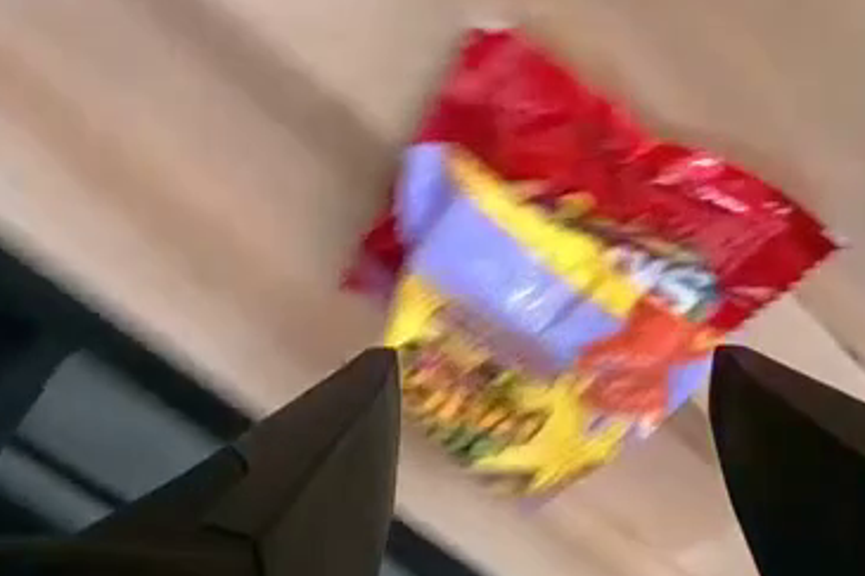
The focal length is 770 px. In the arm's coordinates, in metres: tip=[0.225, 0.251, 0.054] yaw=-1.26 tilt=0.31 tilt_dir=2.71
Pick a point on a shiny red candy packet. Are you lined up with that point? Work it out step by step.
Shiny red candy packet: pixel (719, 242)
Where the gripper would land: (598, 227)
Gap right in the image: about 0.023 m
Gap up in the image: about -0.006 m
Image right, in the arm's axes = (cos(yaw), sin(yaw)) = (cos(-1.26), sin(-1.26)) = (0.306, -0.952)
Image up, in the arm's axes = (-sin(yaw), cos(yaw)) = (0.952, 0.306)
Move = gap right * image right + gap up * image up = 0.023 * (0.306, -0.952) + (-0.006) * (0.952, 0.306) = (0.001, -0.024) m
Goal = tip + move = (0.225, 0.251) + (0.001, -0.024) = (0.226, 0.227) m
Distance to move = sqrt(0.001^2 + (-0.024)^2) = 0.024 m
Lined up (within 0.02 m)? 0.024 >= 0.02, so no
